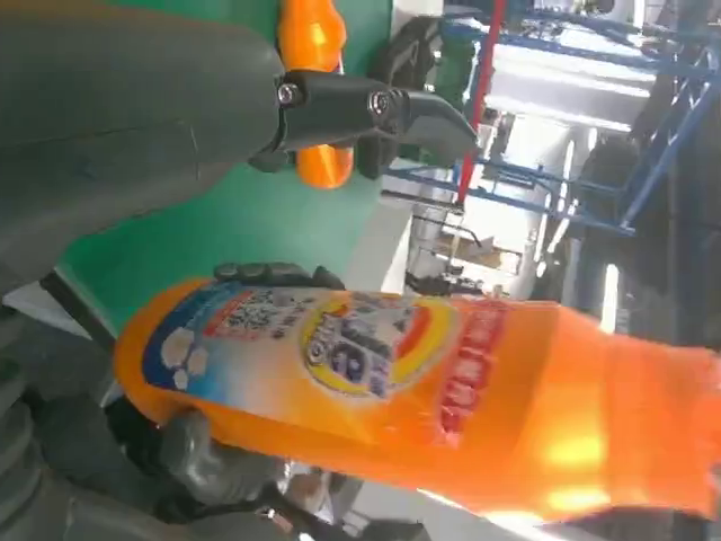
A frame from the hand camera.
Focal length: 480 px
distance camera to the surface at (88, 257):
357 mm
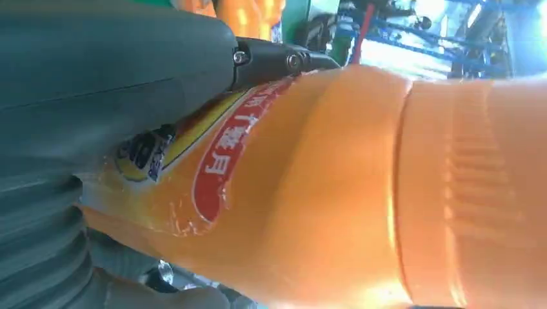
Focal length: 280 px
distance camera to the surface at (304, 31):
844 mm
